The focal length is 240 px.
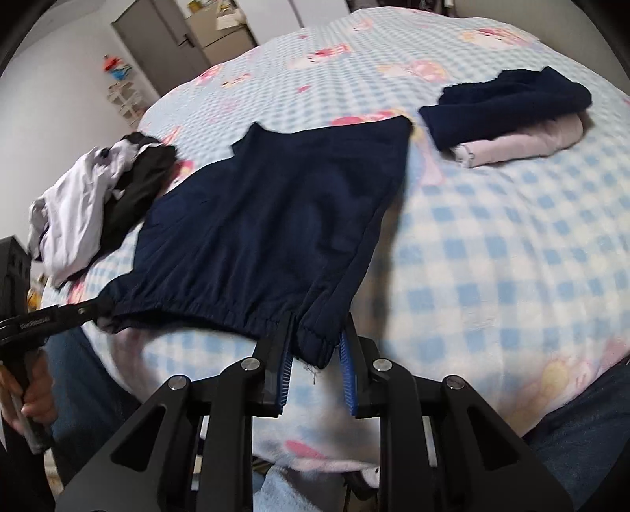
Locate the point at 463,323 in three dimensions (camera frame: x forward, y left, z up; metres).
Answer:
(0.112, -0.083, -0.037)

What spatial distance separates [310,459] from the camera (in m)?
0.125

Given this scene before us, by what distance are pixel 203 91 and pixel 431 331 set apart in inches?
42.80

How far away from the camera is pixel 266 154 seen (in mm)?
268

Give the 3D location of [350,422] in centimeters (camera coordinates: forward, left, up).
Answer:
(11.8, -2.2, -9.8)

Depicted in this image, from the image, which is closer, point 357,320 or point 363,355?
point 363,355

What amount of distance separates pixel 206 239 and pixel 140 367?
0.162 metres

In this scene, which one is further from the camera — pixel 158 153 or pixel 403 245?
pixel 158 153

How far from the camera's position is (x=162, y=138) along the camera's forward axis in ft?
2.053

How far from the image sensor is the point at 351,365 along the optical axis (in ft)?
0.261

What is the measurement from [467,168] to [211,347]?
0.273 meters

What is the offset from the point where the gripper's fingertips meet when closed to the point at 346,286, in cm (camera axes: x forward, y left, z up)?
(0.5, -1.8, 1.9)

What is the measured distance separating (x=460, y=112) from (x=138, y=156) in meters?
0.510

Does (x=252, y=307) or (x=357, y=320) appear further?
(x=252, y=307)

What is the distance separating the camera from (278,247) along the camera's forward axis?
0.614 ft

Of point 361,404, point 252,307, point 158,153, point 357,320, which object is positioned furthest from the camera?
point 158,153

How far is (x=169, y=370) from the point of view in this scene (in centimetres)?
17.8

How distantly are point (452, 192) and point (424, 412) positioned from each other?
15.2 centimetres

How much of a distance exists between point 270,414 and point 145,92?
3317 millimetres

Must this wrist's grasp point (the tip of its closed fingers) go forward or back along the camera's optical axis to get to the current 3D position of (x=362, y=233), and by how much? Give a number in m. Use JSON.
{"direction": "forward", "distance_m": 0.031}

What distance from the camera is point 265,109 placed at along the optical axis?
0.416 m

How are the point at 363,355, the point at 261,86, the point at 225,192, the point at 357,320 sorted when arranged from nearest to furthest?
the point at 363,355
the point at 357,320
the point at 225,192
the point at 261,86

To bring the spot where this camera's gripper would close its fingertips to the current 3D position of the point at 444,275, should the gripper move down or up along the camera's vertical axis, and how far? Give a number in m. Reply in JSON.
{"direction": "up", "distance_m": 0.025}

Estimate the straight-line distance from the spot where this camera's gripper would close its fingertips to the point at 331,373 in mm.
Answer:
35

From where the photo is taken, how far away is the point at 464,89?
187 millimetres

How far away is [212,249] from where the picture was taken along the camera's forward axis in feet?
0.682

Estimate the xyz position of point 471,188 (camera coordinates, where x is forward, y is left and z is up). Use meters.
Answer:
(0.153, -0.122, 0.052)
